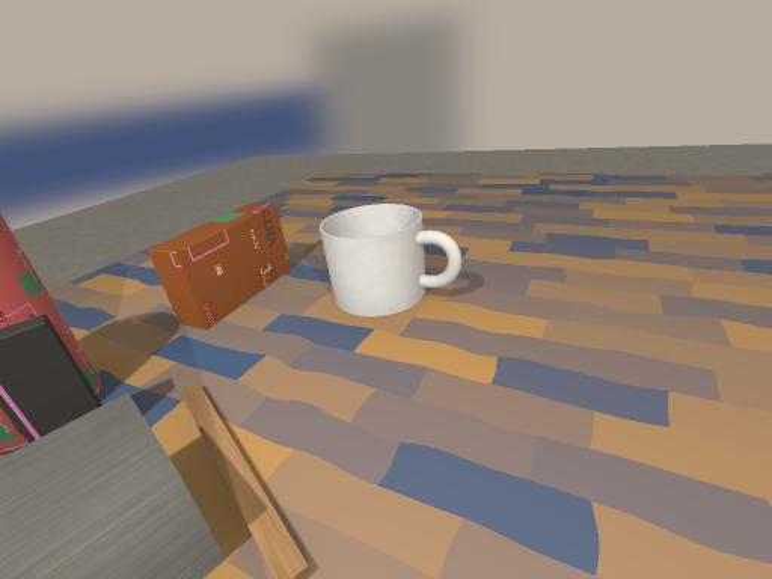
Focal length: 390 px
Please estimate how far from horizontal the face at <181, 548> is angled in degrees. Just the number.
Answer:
90
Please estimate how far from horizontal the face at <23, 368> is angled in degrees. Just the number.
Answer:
90
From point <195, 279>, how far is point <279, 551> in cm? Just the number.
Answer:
20
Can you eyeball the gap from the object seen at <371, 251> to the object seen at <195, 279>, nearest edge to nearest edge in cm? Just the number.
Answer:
7
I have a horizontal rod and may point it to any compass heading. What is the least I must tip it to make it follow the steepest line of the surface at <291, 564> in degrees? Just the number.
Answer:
1
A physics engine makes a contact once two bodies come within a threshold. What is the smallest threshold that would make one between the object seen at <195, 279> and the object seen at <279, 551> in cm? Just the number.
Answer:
7
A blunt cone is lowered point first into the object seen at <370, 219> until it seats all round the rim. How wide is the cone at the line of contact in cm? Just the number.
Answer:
7
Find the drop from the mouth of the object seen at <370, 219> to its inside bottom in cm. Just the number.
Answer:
6
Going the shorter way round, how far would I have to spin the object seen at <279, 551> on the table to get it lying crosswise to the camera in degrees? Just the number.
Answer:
51
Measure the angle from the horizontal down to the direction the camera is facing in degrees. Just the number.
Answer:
29
